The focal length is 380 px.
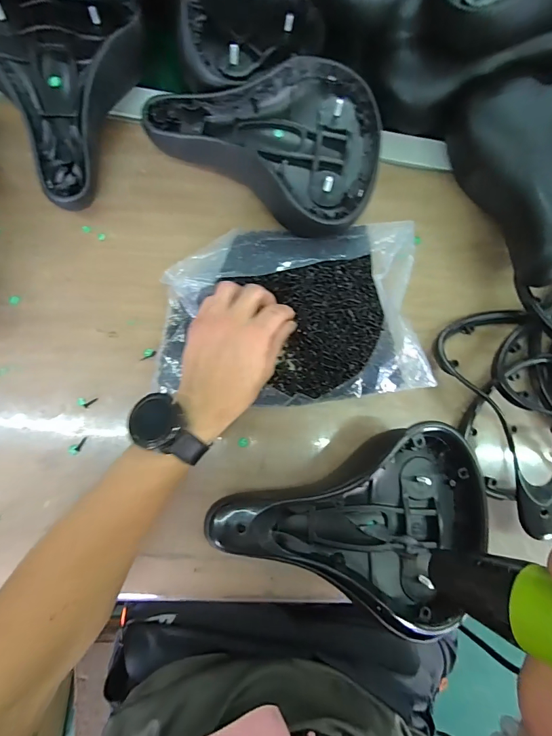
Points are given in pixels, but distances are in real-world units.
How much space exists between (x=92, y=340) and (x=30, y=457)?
0.416 ft

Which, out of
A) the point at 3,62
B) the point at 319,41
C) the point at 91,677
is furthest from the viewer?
the point at 91,677

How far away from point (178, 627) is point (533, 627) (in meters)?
0.407

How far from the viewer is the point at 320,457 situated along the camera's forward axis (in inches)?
16.06

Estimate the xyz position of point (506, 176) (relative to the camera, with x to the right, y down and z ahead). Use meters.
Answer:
(0.245, -0.203, 0.399)

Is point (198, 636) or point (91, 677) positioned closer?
point (198, 636)

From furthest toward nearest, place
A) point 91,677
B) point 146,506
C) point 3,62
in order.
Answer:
point 91,677 > point 3,62 > point 146,506

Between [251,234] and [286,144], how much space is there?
9.9 cm

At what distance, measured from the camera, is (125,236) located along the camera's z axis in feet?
1.393

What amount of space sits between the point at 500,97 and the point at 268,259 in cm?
30.7

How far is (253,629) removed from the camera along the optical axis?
46.4 centimetres

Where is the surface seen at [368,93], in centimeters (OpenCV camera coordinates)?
(10.0, -29.7, 40.8)

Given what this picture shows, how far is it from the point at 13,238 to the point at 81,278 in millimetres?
81

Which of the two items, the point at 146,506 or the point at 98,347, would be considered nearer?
the point at 146,506

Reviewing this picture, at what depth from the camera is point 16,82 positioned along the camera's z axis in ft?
1.191

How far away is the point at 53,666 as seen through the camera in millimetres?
256

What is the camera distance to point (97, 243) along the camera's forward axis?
0.414 m

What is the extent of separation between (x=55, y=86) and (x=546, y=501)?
65.0cm

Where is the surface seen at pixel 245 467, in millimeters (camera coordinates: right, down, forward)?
(-32, 104, 400)

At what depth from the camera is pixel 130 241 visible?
0.426m

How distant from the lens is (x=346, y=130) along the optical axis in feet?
1.351

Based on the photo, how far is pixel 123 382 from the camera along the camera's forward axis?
0.394 metres

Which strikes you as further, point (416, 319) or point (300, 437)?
point (416, 319)
